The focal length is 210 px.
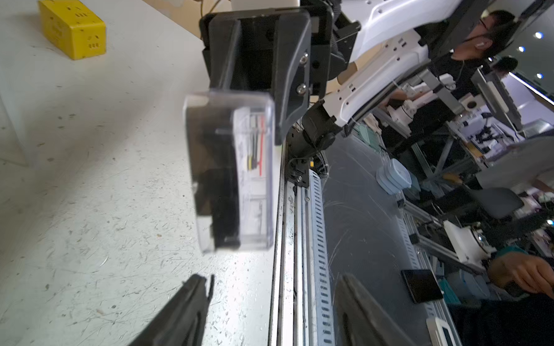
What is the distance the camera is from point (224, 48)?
4.81 inches

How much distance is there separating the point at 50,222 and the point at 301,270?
1.194ft

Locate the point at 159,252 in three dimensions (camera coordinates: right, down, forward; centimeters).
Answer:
(-16.0, 10.0, 28.0)

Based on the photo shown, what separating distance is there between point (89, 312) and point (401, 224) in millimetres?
776

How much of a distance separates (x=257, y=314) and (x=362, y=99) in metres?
0.405

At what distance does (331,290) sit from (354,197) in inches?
11.46

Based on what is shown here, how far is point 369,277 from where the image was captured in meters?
0.482

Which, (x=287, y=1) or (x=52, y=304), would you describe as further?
(x=52, y=304)

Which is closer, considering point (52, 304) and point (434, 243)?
point (52, 304)

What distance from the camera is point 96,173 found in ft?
0.926

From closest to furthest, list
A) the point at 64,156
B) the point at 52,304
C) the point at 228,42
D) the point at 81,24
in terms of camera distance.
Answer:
the point at 228,42 < the point at 52,304 < the point at 64,156 < the point at 81,24

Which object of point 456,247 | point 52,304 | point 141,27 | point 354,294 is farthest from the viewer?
point 456,247

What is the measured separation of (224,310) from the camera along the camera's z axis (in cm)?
29.2

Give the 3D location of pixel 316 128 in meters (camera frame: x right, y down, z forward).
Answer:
(0.086, -0.094, 0.461)

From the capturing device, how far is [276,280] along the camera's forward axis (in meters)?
0.356

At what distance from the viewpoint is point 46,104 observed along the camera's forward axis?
0.944 feet

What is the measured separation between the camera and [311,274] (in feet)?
1.303

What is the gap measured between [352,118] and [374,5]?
22.3cm

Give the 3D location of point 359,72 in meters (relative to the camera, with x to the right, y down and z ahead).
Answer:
(0.164, -0.187, 0.411)

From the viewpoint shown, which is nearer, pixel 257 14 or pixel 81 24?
pixel 257 14

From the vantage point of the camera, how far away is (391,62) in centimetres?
37.7

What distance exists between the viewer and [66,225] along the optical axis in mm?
240

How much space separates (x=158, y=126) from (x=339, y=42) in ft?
1.063
